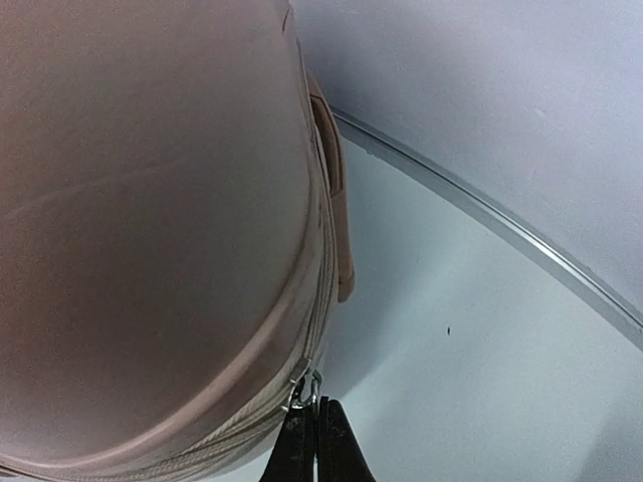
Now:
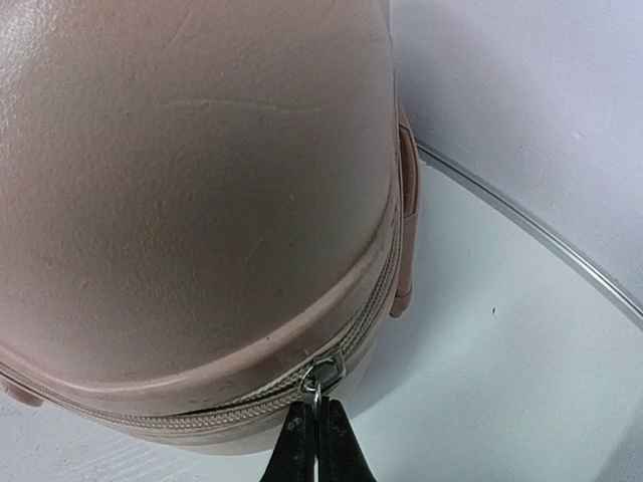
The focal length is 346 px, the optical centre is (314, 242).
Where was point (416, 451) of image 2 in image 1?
out of view
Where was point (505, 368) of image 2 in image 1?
[463, 401]
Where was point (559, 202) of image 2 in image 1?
[521, 185]
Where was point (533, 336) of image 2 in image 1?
[496, 358]
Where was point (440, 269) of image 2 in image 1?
[383, 287]
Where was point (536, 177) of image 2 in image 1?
[493, 158]
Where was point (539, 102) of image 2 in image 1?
[492, 73]
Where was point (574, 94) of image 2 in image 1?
[535, 63]
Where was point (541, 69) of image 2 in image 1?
[493, 34]
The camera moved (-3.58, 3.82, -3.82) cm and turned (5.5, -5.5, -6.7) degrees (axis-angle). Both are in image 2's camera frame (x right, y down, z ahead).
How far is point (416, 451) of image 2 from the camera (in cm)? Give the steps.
In image 1: out of view, so can't triangulate
Depth ≈ 16.8 cm
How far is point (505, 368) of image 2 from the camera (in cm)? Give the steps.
In image 1: (463, 401)
Lens distortion: too large to triangulate
Depth ≈ 19.9 cm
